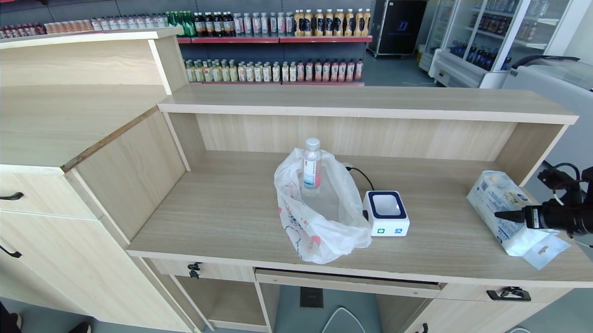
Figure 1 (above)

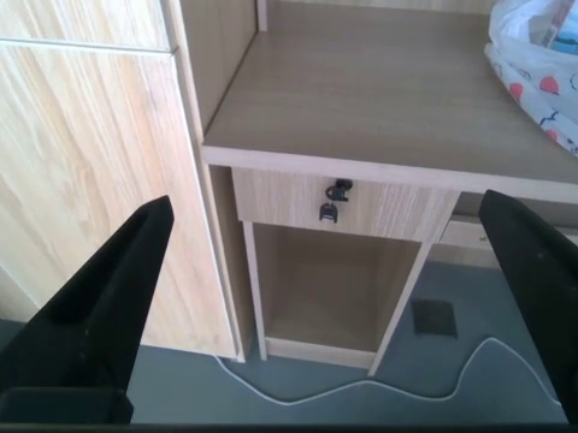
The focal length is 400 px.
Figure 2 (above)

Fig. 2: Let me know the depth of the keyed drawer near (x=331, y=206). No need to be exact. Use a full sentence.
The keyed drawer near (x=331, y=206) has a depth from the camera of 49cm.
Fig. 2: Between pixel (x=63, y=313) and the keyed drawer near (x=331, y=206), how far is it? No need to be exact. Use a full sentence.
From the keyed drawer near (x=331, y=206) to pixel (x=63, y=313) it is 42cm.
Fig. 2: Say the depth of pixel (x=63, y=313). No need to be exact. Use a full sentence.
The camera sees pixel (x=63, y=313) at a depth of 8cm.
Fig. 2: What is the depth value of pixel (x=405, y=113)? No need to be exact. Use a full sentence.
The estimated depth of pixel (x=405, y=113) from the camera is 50cm.
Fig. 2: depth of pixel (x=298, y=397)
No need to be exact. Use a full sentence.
Pixel (x=298, y=397) has a depth from the camera of 90cm.
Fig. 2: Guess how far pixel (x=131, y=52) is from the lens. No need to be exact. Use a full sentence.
Measured from the camera, pixel (x=131, y=52) is 38cm away.
